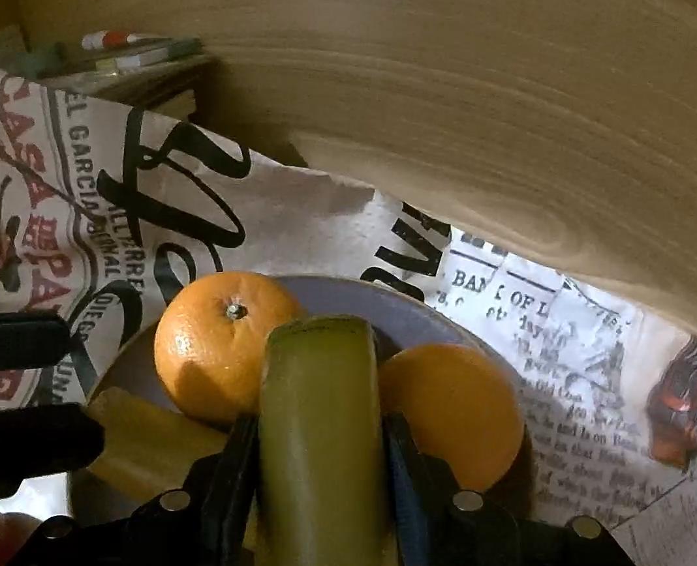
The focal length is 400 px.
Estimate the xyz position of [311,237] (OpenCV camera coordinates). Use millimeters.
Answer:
(-20, -25, 222)

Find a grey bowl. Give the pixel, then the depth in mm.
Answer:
(421, 313), 198 mm

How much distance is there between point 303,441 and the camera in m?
0.091

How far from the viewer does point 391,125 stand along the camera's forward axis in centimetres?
21.5

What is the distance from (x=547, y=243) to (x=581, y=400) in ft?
0.297

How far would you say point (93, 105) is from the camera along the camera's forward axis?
0.502 ft

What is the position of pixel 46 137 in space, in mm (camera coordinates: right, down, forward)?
(-157, -83, 160)

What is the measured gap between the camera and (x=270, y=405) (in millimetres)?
103

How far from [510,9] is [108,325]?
267 millimetres

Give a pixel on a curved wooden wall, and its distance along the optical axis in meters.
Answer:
(525,92), 0.168 meters

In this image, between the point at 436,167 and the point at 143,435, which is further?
the point at 436,167

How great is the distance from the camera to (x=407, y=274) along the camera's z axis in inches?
9.07

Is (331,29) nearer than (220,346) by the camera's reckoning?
No

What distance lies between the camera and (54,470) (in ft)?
0.217

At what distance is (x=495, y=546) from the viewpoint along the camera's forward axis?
0.059m

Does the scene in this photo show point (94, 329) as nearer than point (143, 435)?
No

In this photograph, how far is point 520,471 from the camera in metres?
0.141

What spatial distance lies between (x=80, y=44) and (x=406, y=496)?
1.269 feet

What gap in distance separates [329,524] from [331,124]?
0.703 ft
